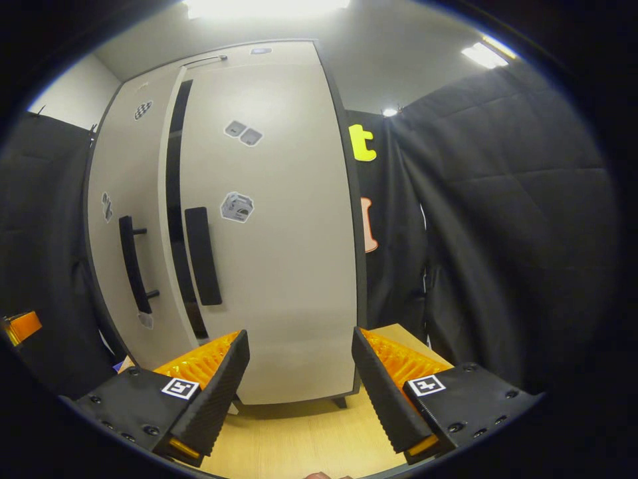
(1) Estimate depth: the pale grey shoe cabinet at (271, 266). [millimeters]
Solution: Somewhere near 282 mm.
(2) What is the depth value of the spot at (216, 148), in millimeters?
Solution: Roughly 246 mm.
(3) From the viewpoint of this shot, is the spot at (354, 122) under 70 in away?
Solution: yes
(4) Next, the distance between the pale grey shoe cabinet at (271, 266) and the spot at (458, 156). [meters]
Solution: Just about 0.925 m.
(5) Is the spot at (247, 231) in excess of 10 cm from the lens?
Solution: yes
